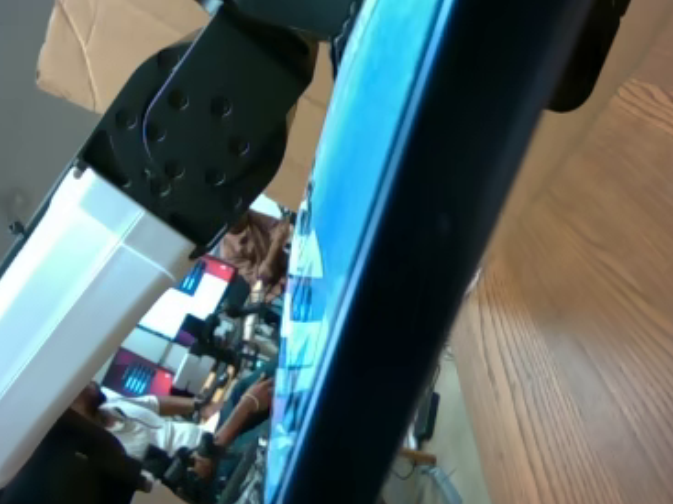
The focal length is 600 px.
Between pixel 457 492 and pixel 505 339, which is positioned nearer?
pixel 505 339

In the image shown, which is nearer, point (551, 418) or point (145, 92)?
point (145, 92)

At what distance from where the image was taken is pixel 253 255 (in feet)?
11.648

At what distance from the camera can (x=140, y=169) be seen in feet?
0.638

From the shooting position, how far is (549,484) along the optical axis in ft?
1.822

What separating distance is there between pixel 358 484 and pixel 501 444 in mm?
640

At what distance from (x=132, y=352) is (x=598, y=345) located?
2712 mm

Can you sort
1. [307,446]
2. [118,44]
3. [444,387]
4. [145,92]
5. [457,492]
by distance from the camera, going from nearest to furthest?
[307,446]
[145,92]
[118,44]
[457,492]
[444,387]

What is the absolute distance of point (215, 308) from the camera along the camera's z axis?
2.825m

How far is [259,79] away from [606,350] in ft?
1.631

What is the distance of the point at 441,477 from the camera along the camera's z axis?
85.57 inches

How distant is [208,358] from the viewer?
103.43 inches

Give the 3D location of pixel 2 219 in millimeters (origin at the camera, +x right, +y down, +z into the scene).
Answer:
(-2097, -208, 3657)

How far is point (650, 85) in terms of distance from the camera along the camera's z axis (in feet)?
2.275

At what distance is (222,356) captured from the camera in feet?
8.033

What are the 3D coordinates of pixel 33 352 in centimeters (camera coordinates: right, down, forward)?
(-11.9, 4.0, 23.0)

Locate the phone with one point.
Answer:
[419,198]

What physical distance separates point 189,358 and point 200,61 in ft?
8.495
